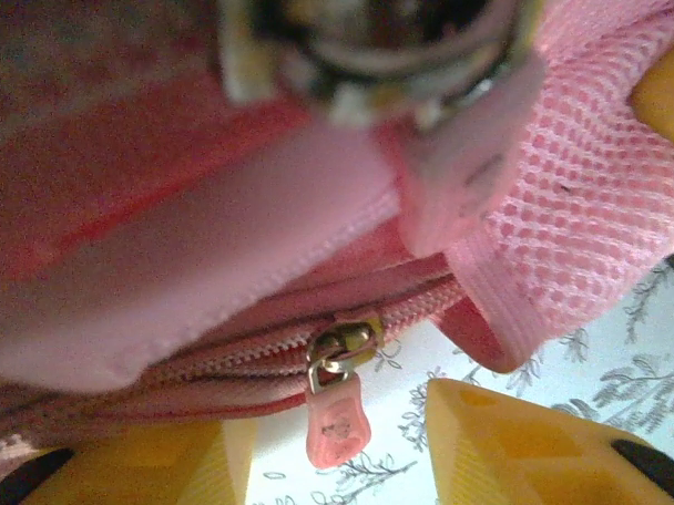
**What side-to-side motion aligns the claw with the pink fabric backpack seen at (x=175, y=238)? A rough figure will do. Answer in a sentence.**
The side offset from the fingertips to the pink fabric backpack works out to 2cm left.

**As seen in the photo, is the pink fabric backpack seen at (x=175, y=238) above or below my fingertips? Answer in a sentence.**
The pink fabric backpack seen at (x=175, y=238) appears above the fingertips in the photo.

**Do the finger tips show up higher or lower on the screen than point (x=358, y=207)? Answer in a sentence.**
The finger tips are lower in the photo.

